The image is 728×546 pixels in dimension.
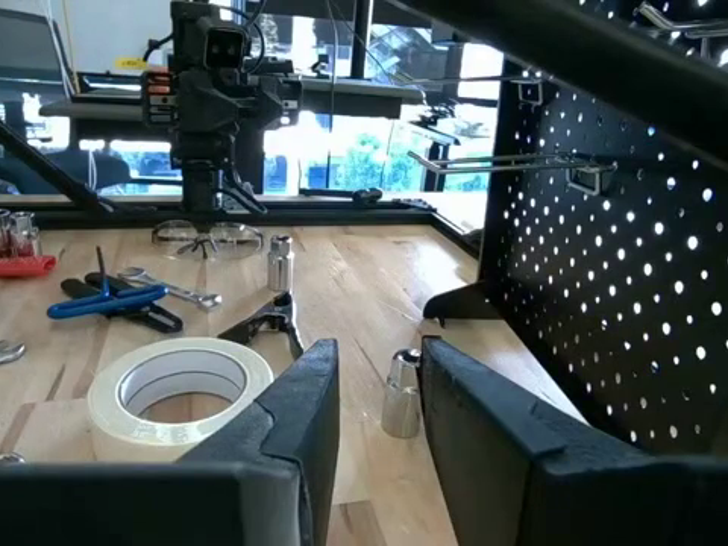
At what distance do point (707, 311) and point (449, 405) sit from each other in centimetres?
23.0

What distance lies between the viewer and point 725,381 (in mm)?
242

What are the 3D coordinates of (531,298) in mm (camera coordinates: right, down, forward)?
(149, 22, 447)

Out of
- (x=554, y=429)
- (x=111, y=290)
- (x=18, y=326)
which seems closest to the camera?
(x=554, y=429)

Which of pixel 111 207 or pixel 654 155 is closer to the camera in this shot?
pixel 654 155

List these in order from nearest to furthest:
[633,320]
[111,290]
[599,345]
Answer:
[633,320], [599,345], [111,290]

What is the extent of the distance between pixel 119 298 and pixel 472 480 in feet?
1.459

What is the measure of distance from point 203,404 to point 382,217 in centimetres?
51.3

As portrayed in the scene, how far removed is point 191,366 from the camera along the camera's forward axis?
36.5 cm

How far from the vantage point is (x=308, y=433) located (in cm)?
6.4

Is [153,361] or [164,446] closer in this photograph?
[164,446]

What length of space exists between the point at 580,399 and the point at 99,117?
99.9 cm

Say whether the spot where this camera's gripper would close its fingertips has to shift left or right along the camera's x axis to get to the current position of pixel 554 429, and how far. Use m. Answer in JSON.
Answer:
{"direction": "right", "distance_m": 0.021}

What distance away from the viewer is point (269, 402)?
0.072 meters

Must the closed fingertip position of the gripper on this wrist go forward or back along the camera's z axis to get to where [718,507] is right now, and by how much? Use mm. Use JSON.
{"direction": "back", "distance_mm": 73}

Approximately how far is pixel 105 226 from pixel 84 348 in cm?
32.8

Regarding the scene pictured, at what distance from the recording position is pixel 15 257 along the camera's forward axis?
0.537m

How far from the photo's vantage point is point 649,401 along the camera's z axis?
0.294 meters

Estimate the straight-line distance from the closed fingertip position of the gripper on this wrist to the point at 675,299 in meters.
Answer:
0.234

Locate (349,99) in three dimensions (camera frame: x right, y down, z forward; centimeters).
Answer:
(-3.4, -38.3, 108.1)

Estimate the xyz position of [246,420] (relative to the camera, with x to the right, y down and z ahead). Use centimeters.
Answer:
(-1.6, 2.0, 6.7)

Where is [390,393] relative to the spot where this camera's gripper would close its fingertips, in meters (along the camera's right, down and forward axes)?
(0.014, 0.064, 0.232)

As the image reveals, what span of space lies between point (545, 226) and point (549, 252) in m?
0.023

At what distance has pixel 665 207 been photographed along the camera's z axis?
0.283 meters

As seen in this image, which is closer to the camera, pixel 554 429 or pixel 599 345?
pixel 554 429

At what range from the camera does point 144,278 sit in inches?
20.72

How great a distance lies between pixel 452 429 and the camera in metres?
0.085
